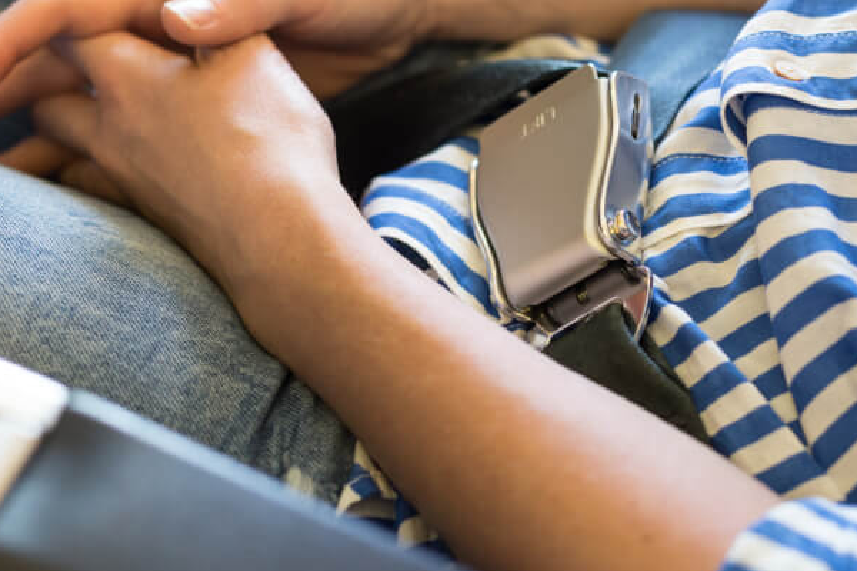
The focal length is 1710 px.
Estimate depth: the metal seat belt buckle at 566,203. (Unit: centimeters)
42.7 centimeters, roughly.
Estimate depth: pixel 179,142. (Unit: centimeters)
45.8 centimeters, roughly.
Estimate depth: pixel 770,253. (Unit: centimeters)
41.7 centimeters, roughly.
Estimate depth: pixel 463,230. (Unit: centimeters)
44.9 centimeters, roughly.
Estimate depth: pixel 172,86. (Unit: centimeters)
47.1 centimeters, roughly.
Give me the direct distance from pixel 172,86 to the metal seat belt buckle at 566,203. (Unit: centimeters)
12.1 centimeters or so.
